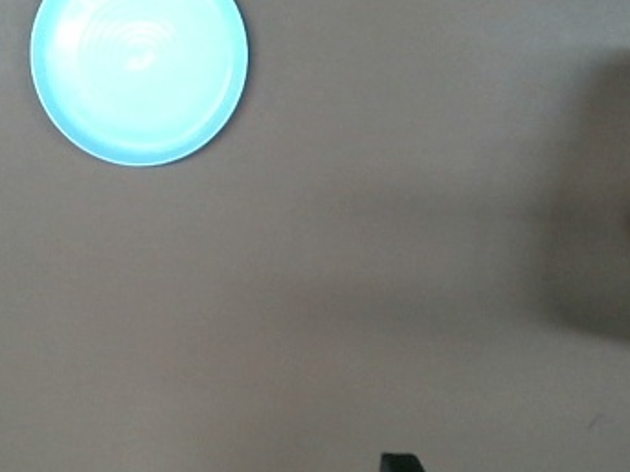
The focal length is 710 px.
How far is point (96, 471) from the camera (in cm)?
68.8
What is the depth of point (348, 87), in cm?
61.4
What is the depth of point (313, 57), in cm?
61.0
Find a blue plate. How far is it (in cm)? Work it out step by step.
Location: (140, 43)
Edge pixels: (32, 55), (247, 55)
Apparent size = 247 - 32 = 215 px
Actual size ≈ 18.2 cm
Depth = focal length × actual size / apparent size = 710 × 18.2 / 215 = 60.1 cm
